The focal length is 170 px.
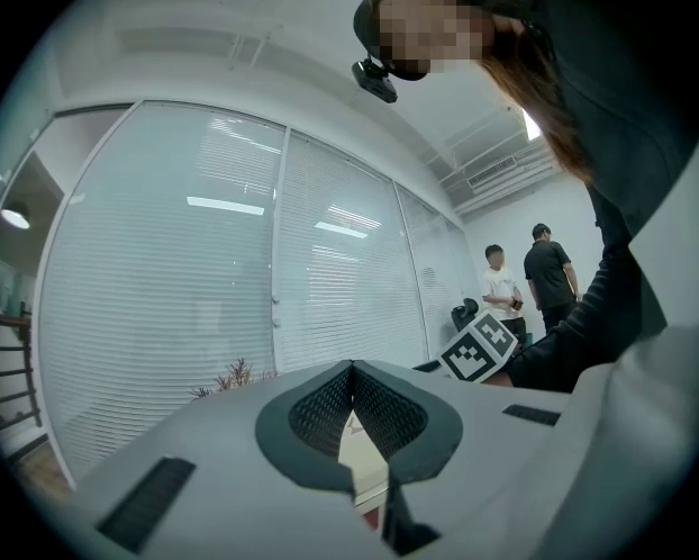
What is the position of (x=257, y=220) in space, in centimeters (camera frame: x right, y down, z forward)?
(-43.8, -28.2, 73.1)

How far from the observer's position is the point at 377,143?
167.8 cm

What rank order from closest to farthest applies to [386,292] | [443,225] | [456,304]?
1. [386,292]
2. [456,304]
3. [443,225]

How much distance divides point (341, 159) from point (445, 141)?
250.2 centimetres

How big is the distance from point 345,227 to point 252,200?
21.82 inches

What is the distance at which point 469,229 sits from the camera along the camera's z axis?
2.926 m

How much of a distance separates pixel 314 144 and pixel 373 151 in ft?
2.622

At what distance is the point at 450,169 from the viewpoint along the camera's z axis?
2780 millimetres

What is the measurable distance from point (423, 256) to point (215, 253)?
5.166ft

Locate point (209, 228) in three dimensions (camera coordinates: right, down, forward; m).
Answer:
(-0.602, -0.220, 0.594)

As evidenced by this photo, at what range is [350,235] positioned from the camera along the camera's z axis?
3.425 ft

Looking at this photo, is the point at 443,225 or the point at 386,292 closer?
the point at 386,292

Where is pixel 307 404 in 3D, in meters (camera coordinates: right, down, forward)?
(-0.019, 0.055, 0.064)

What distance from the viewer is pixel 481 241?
273.1 cm

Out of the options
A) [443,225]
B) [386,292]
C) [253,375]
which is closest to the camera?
[253,375]

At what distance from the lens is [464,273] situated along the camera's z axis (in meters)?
2.221

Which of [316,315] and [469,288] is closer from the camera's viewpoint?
[316,315]

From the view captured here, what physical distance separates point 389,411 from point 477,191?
159.75 inches

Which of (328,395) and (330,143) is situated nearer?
(328,395)

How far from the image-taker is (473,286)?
7.877 ft

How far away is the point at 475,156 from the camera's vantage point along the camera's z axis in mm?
2435

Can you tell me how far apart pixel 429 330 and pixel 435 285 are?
46.9 cm

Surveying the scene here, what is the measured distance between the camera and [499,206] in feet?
8.242
